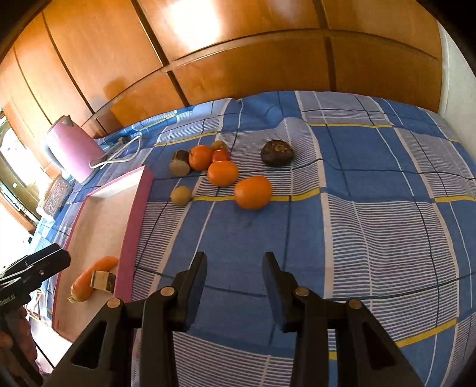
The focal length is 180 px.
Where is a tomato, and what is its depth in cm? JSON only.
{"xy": [220, 155], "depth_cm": 24.7}
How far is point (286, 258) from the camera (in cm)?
15.6
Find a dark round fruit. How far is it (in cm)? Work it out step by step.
Pixel: (277, 153)
Opposite edges: (260, 154), (294, 151)
Apparent size = √((294 - 260)² + (154 - 151)²) = 34 px
True size ≈ 4.4 cm
Distance = focal length · true size / apparent size = 180 · 4.4 / 34 = 23.3 cm
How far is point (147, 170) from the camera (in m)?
0.29
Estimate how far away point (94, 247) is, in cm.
24.3
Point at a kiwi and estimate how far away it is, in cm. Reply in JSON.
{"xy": [181, 195], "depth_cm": 23.1}
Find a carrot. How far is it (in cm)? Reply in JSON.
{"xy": [88, 278], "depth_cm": 17.7}
